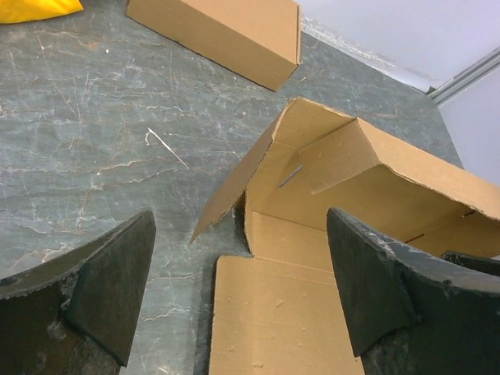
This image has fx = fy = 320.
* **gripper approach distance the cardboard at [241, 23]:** 39.9 cm.
